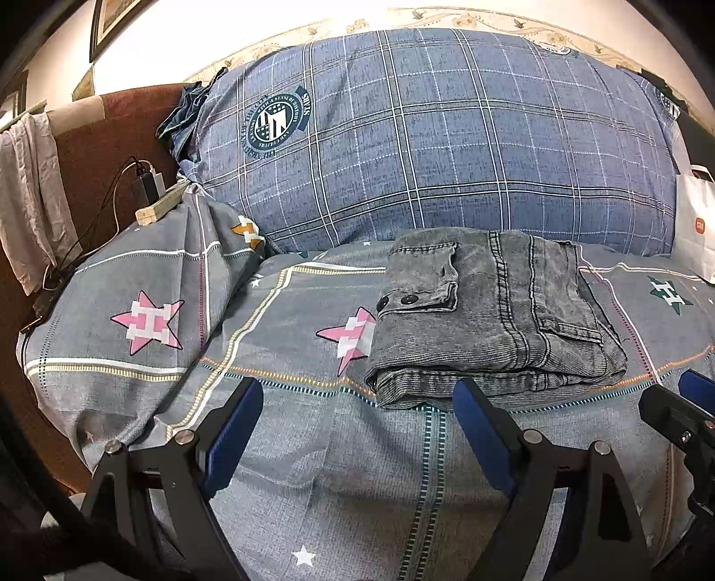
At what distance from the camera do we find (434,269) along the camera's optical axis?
0.255m

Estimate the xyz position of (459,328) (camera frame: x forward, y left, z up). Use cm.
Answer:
(18.2, -7.2, -1.6)

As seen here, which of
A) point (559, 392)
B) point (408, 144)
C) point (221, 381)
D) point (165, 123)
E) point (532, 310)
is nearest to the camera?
point (559, 392)

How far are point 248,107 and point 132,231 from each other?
0.347 m

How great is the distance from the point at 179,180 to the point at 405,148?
0.562m

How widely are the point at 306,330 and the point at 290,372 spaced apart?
6.0cm

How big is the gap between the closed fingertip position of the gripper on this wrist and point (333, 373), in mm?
116

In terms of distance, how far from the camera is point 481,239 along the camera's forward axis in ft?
0.873

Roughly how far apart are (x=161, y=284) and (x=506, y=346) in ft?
1.360

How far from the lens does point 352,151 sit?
42.5 centimetres

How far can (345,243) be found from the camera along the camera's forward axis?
0.503 m

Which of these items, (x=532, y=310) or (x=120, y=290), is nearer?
(x=532, y=310)

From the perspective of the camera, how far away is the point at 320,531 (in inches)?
5.31

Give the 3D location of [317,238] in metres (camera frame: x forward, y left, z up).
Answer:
(0.507, 0.075, 0.127)

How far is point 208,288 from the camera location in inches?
14.19

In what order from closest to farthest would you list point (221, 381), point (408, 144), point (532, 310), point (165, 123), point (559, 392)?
point (559, 392)
point (532, 310)
point (221, 381)
point (408, 144)
point (165, 123)

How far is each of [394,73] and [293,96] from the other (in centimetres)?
19.8

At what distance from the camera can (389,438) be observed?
18.0cm

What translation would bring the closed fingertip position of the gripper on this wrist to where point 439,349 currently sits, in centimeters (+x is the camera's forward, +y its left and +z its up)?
(3.5, -5.2, 0.8)

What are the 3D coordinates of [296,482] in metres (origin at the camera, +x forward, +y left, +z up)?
(0.162, 0.042, -0.125)

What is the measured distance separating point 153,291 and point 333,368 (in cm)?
27.9

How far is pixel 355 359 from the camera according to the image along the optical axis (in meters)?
0.239

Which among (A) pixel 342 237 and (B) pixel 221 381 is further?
(A) pixel 342 237

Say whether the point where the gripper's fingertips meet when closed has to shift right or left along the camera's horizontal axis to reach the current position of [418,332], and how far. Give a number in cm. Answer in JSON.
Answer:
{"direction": "right", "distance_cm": 4.2}

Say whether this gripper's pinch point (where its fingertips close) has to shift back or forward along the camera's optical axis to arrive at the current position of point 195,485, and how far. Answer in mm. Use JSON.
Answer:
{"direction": "back", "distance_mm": 79}

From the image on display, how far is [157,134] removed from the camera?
1.488ft

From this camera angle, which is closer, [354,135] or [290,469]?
[290,469]
